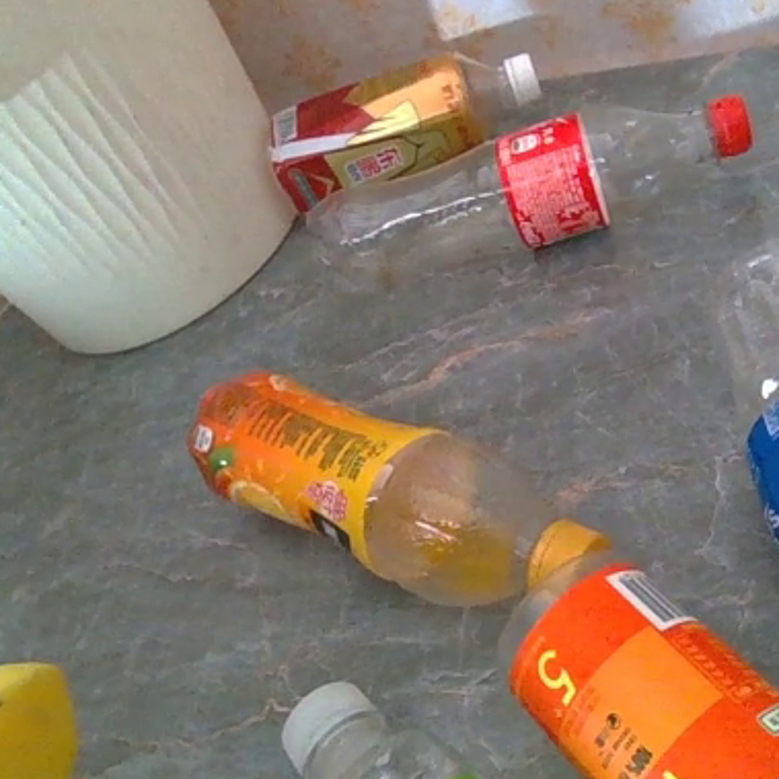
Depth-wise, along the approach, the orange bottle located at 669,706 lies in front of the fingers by 3 inches.
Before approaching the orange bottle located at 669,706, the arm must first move 2 inches right and 4 inches down.
